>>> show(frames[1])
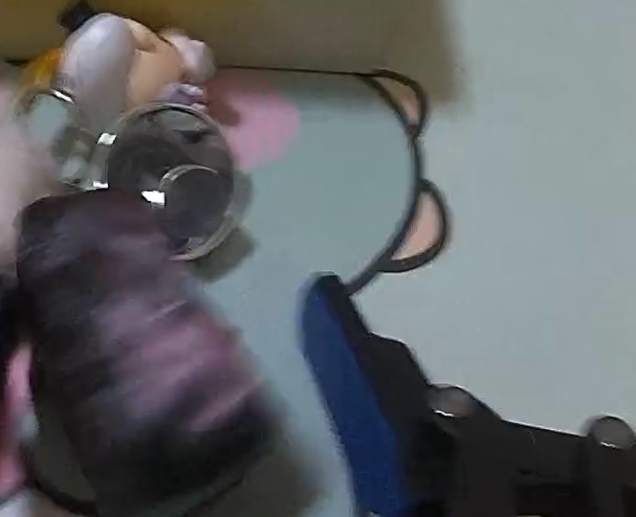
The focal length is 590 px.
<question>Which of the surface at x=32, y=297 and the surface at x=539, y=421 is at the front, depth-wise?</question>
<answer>surface at x=32, y=297</answer>
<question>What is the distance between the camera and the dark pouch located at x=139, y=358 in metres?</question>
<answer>0.085</answer>
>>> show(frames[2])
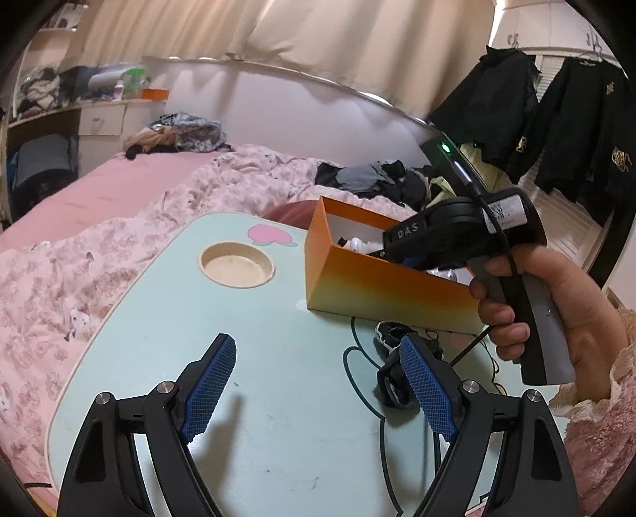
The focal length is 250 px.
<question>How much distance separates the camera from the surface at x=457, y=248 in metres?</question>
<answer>0.148</answer>
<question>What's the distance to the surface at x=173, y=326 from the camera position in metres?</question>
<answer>0.152</answer>
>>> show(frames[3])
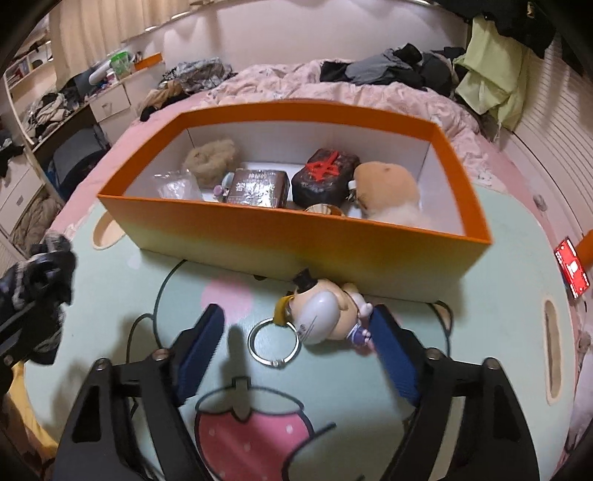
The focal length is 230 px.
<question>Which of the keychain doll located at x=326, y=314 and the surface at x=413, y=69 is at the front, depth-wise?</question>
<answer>keychain doll located at x=326, y=314</answer>
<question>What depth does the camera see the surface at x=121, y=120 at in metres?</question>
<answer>0.901</answer>
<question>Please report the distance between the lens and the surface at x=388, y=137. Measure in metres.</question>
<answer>0.161</answer>
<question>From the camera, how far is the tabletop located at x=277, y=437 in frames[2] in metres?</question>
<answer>0.116</answer>
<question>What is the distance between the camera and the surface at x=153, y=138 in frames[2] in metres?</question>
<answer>0.920</answer>
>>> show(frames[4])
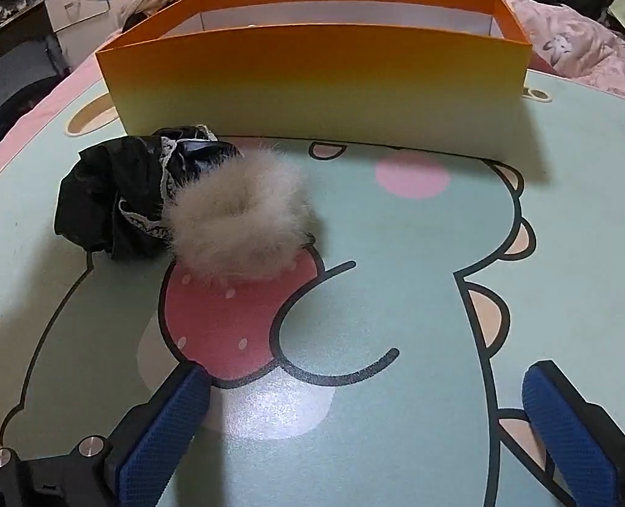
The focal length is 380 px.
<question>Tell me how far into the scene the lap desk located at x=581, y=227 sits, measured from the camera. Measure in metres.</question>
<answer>0.141</answer>
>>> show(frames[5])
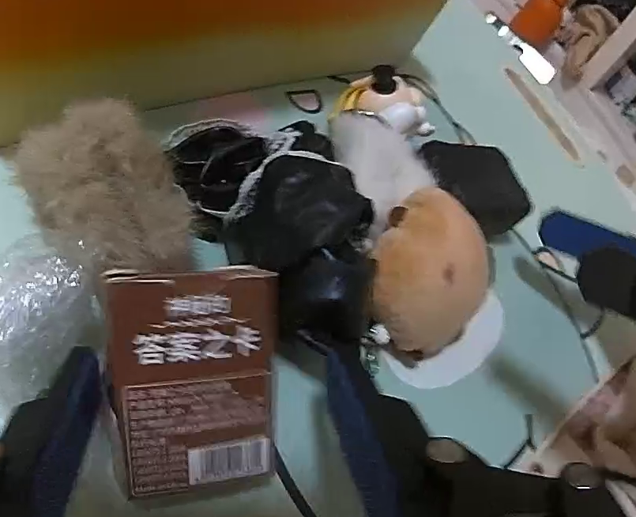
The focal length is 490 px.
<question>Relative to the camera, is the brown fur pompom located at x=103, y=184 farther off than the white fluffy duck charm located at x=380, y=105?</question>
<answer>nope</answer>
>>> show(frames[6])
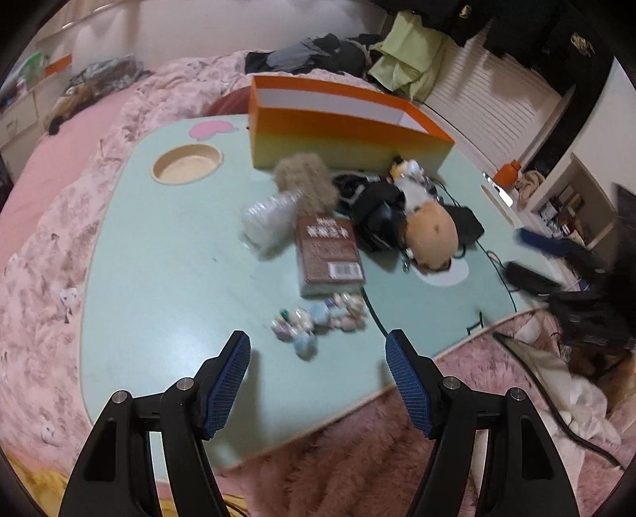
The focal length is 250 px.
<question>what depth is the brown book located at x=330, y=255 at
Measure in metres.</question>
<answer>0.157</answer>
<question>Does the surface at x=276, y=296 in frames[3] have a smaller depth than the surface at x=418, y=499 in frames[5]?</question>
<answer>nope</answer>
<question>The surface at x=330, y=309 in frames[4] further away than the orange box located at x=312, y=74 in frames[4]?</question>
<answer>nope</answer>
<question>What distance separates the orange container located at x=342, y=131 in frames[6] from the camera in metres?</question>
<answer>0.204</answer>
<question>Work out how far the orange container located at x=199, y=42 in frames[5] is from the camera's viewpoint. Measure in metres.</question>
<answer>0.155</answer>
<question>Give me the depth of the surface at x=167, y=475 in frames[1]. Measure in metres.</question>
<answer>0.079</answer>
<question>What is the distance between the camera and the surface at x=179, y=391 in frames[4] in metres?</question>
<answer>0.094</answer>
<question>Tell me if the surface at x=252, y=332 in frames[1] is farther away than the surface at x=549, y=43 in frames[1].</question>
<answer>nope</answer>
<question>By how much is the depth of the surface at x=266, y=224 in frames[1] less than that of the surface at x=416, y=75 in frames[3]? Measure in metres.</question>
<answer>0.493</answer>
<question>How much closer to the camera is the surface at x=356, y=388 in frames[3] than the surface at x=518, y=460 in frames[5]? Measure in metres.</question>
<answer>0.079</answer>
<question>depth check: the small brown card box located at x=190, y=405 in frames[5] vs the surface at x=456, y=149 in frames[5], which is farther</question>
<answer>surface at x=456, y=149 in frames[5]</answer>
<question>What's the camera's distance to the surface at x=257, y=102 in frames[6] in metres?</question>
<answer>0.171</answer>
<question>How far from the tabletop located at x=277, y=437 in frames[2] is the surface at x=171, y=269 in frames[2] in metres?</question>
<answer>0.169</answer>
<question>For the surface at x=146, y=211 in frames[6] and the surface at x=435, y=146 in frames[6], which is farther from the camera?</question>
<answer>surface at x=435, y=146 in frames[6]</answer>
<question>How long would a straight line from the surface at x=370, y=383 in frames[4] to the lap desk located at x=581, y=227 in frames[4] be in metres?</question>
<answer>0.121</answer>
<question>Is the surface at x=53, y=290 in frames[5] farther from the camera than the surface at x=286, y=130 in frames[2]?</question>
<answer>nope</answer>
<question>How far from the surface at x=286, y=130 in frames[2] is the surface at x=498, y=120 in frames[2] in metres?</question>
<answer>1.125</answer>
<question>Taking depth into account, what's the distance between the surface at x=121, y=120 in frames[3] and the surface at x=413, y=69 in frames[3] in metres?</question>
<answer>1.566</answer>
